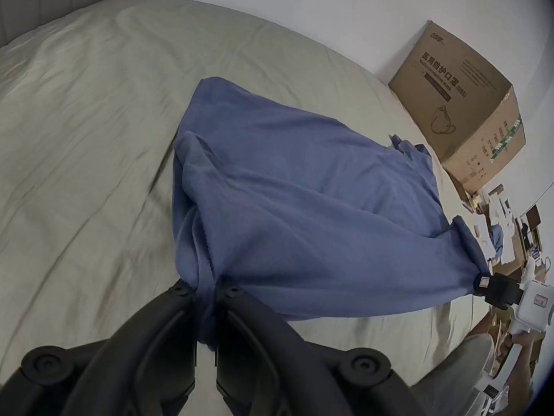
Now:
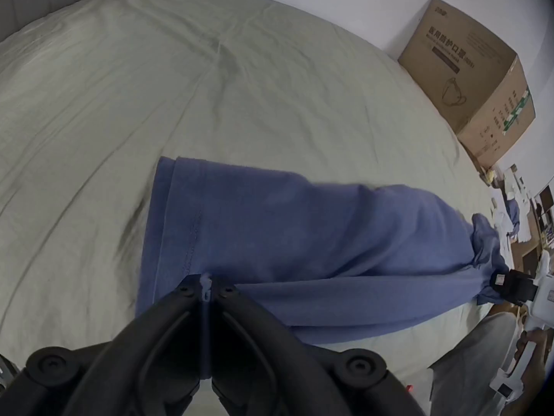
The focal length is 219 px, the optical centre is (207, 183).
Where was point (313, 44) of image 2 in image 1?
[303, 74]
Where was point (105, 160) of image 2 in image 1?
[84, 227]
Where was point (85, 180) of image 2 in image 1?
[66, 247]
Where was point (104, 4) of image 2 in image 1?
[93, 21]
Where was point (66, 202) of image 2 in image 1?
[50, 268]
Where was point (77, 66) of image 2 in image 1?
[58, 104]
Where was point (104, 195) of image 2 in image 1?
[84, 264]
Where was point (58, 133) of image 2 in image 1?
[38, 189]
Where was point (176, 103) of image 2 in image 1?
[154, 160]
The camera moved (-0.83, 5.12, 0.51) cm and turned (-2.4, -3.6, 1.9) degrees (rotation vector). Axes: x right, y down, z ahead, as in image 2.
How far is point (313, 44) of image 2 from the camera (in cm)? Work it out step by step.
In image 1: (303, 74)
Lens distortion: too large to triangulate
Depth ~ 42.2 cm
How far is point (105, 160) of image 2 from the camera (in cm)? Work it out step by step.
In image 1: (84, 227)
Lens distortion: too large to triangulate
Depth ~ 16.6 cm
